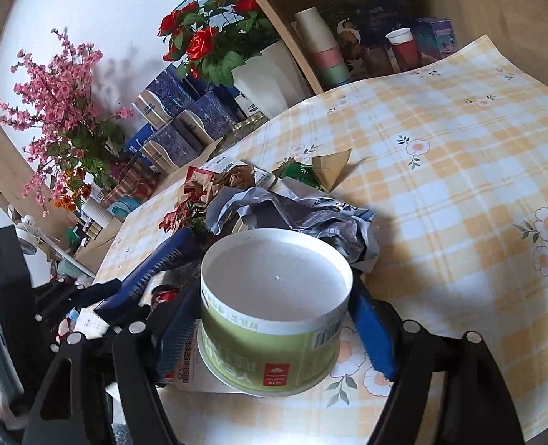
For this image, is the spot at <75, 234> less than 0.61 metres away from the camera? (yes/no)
no
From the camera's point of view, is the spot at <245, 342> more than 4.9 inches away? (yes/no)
no
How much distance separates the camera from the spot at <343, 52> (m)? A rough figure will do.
0.51 metres
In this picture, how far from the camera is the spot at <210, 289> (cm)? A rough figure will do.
9 centimetres
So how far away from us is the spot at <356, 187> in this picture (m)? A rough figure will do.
0.25 metres
